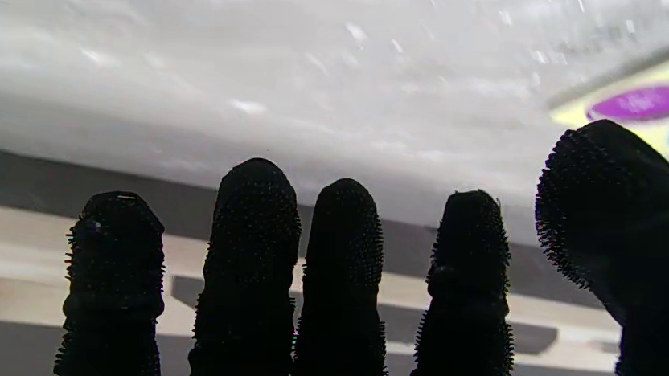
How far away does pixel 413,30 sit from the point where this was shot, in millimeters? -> approx. 185 millimetres
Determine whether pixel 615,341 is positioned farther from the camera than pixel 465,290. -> yes
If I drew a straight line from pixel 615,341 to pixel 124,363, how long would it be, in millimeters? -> approx. 859 millimetres
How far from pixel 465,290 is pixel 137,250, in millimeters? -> approx. 77 millimetres
